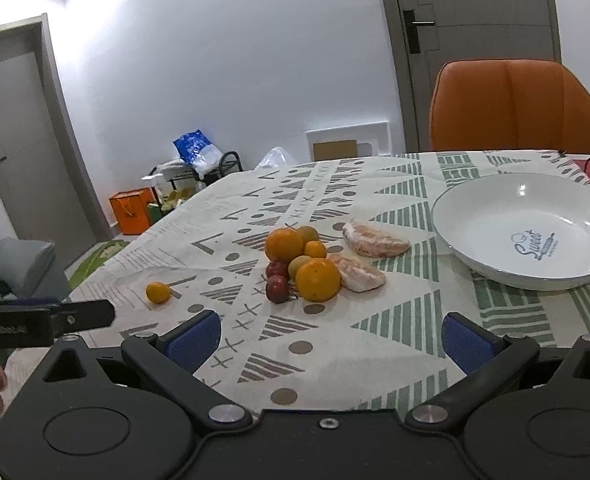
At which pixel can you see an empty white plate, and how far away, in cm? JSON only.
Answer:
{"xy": [528, 226], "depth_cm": 30.7}

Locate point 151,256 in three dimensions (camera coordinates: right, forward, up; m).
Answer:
(-0.207, 0.469, -0.024)

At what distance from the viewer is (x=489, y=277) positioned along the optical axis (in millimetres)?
242

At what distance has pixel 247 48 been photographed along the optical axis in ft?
5.648

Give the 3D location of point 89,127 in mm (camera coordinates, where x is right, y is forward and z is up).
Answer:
(-1710, 2382, 899)

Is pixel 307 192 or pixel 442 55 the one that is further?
pixel 442 55

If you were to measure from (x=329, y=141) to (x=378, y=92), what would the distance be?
0.376m

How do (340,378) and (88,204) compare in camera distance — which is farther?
(88,204)

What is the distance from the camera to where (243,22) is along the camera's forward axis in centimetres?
164.1

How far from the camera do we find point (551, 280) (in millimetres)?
194

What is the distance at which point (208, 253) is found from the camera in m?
0.434

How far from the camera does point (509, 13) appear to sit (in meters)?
1.159

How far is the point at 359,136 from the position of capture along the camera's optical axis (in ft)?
5.753

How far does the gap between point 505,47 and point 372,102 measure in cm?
76.4

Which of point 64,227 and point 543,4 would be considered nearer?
point 543,4

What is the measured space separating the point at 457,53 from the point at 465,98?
0.969 metres

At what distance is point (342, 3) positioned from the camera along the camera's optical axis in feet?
4.715

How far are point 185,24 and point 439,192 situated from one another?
6.591ft
